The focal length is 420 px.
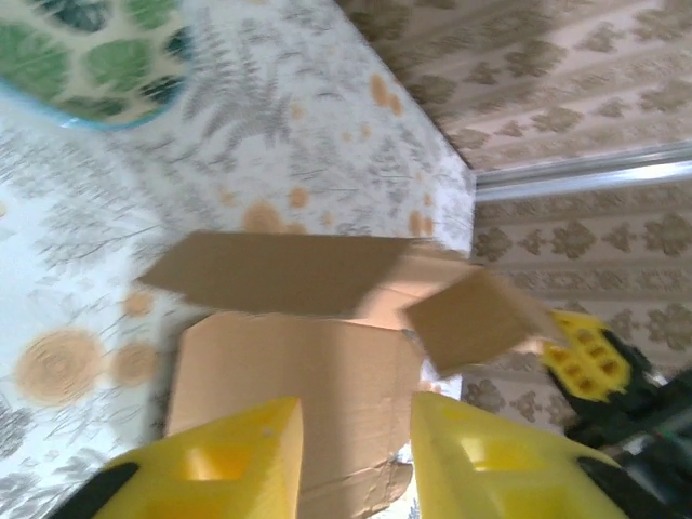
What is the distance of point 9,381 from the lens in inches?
8.38

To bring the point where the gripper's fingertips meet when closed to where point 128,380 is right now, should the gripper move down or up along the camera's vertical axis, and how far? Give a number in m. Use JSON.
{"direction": "down", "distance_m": 0.040}

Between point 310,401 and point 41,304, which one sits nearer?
point 41,304

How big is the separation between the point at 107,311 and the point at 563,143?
2.253 ft

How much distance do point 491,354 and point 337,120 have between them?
13.11 inches

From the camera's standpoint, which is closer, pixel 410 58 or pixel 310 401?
pixel 310 401

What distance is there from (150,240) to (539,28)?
46.5 centimetres

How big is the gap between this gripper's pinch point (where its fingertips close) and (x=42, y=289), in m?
0.214

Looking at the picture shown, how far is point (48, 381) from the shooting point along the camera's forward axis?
0.226 metres

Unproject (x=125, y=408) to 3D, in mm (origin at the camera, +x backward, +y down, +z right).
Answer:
(-259, 92, -139)

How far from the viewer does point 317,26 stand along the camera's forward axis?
0.425 metres

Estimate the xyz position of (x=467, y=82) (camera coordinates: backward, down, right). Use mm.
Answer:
(-568, -241, 160)

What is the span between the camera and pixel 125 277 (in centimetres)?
26.2

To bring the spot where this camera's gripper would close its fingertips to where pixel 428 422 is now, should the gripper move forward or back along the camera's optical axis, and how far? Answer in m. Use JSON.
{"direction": "back", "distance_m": 0.018}

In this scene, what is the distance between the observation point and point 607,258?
2.224 feet

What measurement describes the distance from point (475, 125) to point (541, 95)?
0.365ft

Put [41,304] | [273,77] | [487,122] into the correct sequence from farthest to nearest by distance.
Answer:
[487,122]
[273,77]
[41,304]

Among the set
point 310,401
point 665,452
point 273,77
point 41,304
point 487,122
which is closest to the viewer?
point 41,304

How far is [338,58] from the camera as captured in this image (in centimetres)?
45.3

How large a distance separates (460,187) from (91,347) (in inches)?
24.29

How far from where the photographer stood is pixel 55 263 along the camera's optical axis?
0.231 m

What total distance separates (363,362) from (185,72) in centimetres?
32.9

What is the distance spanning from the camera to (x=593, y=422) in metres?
0.267

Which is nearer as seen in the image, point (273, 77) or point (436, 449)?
point (436, 449)

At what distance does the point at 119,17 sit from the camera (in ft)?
0.798

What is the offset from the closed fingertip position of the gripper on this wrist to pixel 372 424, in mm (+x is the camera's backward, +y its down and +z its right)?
(-381, 151, 24)

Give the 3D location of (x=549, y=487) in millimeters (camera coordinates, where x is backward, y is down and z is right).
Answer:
(-58, 32, 28)
